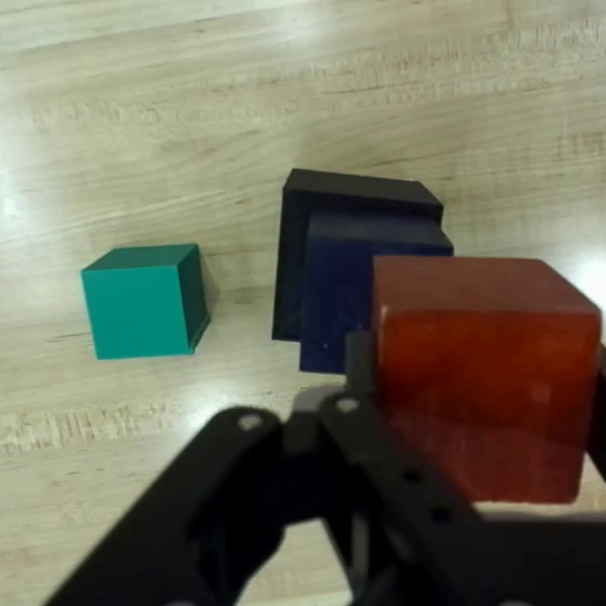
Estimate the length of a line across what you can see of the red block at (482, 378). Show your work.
Real size: about 5.0 cm
Opposite edges: (376, 376), (595, 382)
Apparent size = sqrt((595 - 376)^2 + (382 - 376)^2) = 219 px
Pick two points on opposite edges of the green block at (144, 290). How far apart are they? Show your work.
Real size: about 5.6 cm
Opposite edges: (142, 247), (148, 357)
Apparent size = sqrt((148 - 142)^2 + (357 - 247)^2) = 110 px
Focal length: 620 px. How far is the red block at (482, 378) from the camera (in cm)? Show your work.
Depth = focal length * real size / apparent size = 620 * 5.0 / 219 = 14.2 cm
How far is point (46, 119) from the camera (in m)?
0.301
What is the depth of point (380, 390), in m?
0.138
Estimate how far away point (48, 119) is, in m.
0.301
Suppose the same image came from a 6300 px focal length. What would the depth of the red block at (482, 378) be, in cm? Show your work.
Depth = focal length * real size / apparent size = 6300 * 5.0 / 219 = 143.8 cm
